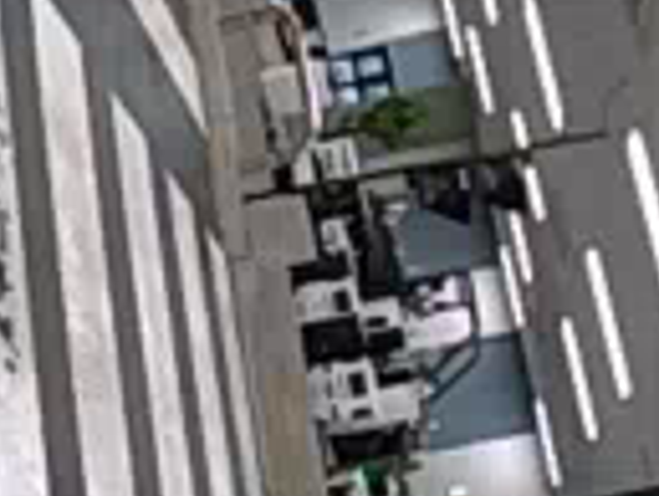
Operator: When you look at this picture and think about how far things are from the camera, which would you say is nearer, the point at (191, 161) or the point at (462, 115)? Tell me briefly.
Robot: The point at (191, 161) is in front.
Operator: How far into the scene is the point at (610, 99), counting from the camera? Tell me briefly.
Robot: That's 7.21 metres.
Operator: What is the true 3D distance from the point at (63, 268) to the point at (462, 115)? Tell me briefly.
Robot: Approximately 5.82 metres.
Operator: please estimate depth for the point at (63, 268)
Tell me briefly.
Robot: 3.61 metres or so.
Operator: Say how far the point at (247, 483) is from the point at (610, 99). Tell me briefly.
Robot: It's about 3.33 metres.
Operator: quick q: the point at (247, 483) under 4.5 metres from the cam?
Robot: No
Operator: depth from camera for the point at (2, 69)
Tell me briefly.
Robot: The point at (2, 69) sits about 3.42 metres away.
